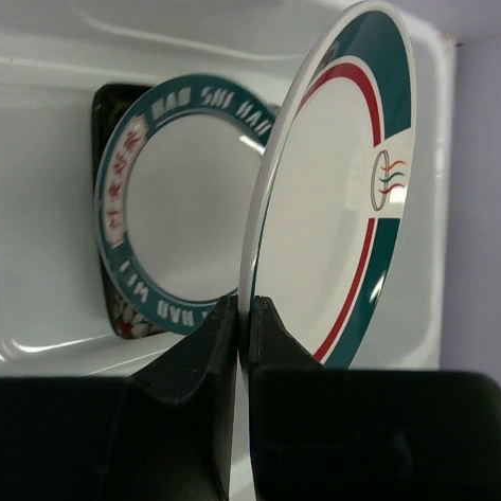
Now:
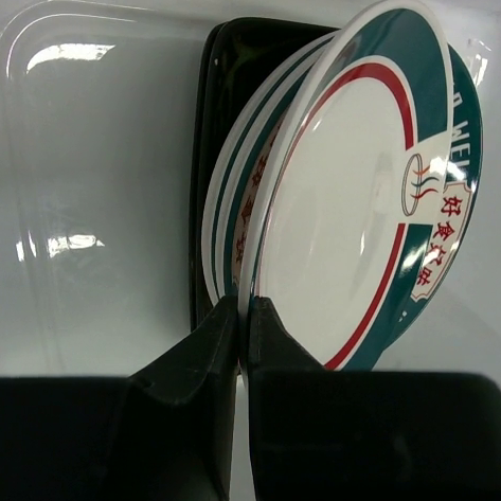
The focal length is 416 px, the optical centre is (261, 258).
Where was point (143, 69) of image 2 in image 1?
[54, 120]
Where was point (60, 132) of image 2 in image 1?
[1, 161]
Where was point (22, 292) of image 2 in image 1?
out of view
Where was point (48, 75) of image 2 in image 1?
out of view
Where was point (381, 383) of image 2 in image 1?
on the gripper
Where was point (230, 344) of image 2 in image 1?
on the gripper
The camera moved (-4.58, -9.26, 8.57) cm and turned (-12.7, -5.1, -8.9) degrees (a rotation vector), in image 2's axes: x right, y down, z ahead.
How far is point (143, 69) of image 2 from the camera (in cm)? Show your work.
Same point in image 1: (54, 120)
Lens distortion: small
With the camera's turn undone = (54, 120) rotated by (12.7, 5.1, 8.9) degrees = (111, -15)
Shift in y = -15 - 69 = -84 px
Pixels from centre = -15 - 258 = -273 px
Depth = (focal length * move down - pixels from centre * move ahead) / shift = (416 * (-9.26) - (-273) * 8.57) / (-84) = (-3852.16 - (-2339.61)) / (-84) = -1512.55 / (-84) = 18.0 cm
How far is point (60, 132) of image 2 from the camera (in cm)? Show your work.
Same point in image 1: (1, 161)
Lens distortion: small
With the camera's turn undone = (1, 161) rotated by (12.7, 5.1, 8.9) degrees = (55, 25)
Shift in y = 25 - 132 = -107 px
Pixels from centre = 25 - 258 = -233 px
Depth = (focal length * move down - pixels from centre * move ahead) / shift = (416 * (-9.26) - (-233) * 8.57) / (-107) = (-3852.16 - (-1996.81)) / (-107) = -1855.35 / (-107) = 17.3 cm
